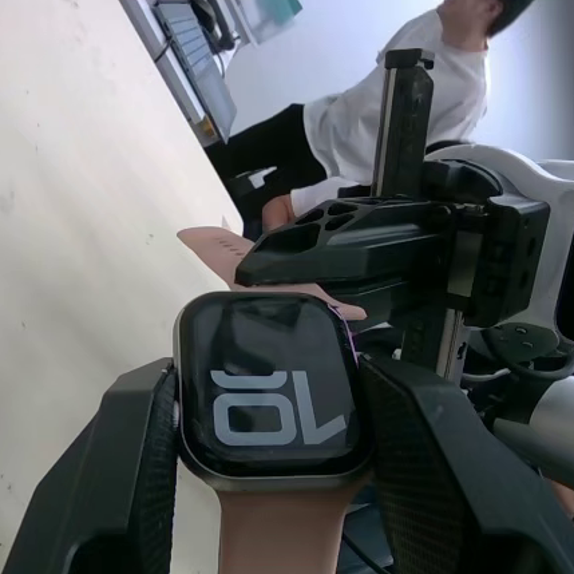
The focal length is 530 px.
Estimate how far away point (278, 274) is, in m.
0.117
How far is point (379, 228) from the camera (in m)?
0.132
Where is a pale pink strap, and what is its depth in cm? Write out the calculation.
Position in the image: (278, 537)
Edges: (219, 560), (335, 563)
Size in pixels = sqrt((335 - 219)**2 + (563 - 560)**2) = 116 px
True size ~ 2.2 cm
Depth = focal length * true size / size in pixels = 530 * 2.2 / 116 = 10.1 cm
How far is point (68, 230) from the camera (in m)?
0.280
